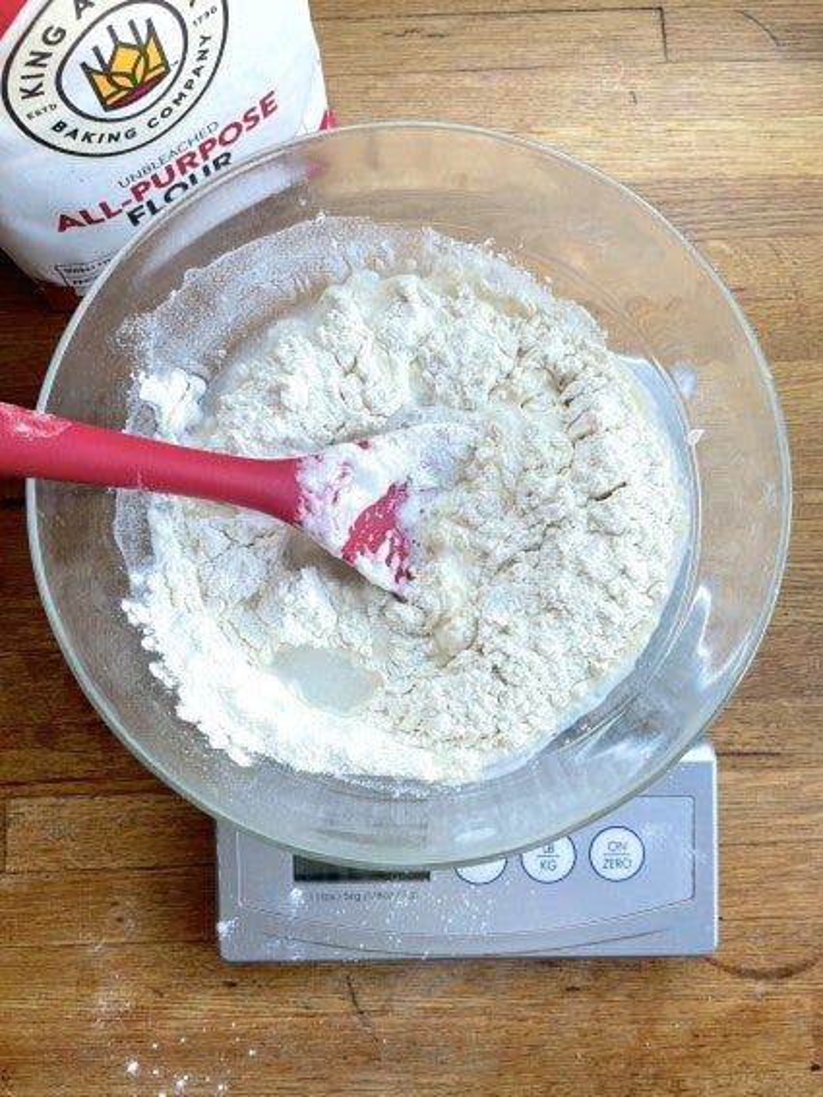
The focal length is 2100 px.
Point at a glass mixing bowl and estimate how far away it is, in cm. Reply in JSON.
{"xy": [634, 322], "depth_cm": 82.9}
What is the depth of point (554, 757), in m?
0.804
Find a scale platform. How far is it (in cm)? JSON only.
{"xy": [500, 896], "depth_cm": 83.1}
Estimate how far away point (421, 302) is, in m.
0.824
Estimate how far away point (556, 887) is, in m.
0.831
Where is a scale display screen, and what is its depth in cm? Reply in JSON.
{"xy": [345, 873], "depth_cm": 83.4}
